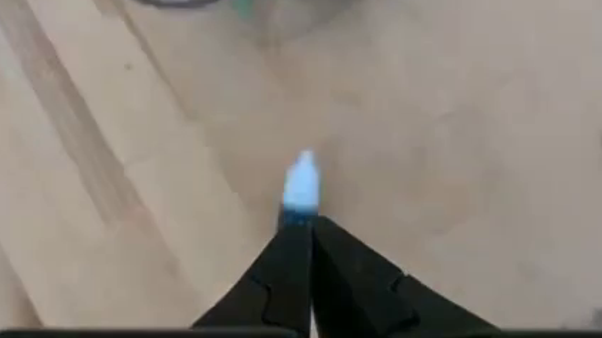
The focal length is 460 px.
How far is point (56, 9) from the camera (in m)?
0.239
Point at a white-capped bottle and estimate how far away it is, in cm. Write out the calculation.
Position in the image: (301, 186)
Edges: (284, 186), (319, 193)
Span in the image = sqrt((319 - 284)**2 + (193 - 186)**2) = 36 px
Physical span ~ 1.6 cm
Depth = focal length * physical span / span in the image = 460 * 1.6 / 36 = 20.4 cm
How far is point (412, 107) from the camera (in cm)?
20.1
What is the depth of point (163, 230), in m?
0.234
